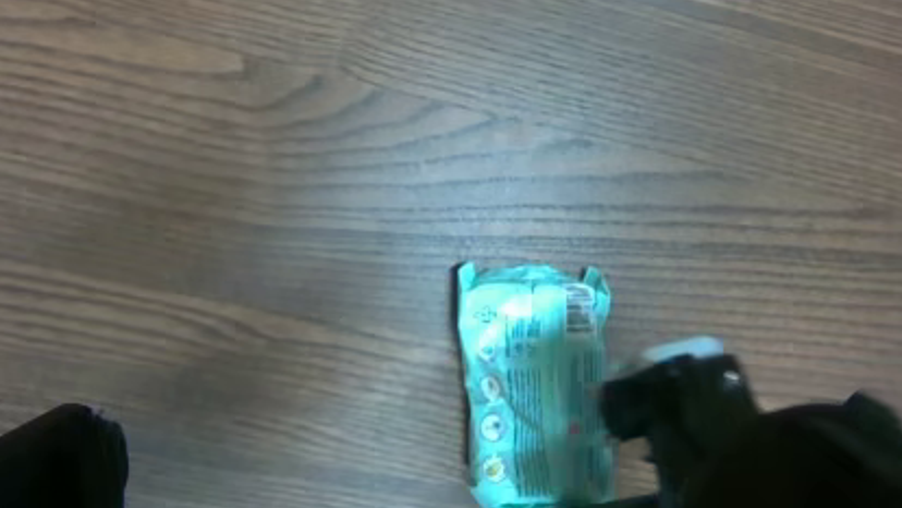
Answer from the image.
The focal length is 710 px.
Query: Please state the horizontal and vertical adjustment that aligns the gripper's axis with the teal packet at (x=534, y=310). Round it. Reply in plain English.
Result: The gripper should go 5 cm to the right and 14 cm down.
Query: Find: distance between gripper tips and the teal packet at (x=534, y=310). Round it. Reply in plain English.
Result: Estimated at 28 cm.
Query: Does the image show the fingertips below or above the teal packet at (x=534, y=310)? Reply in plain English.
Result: The fingertips appear below the teal packet at (x=534, y=310) in the image.
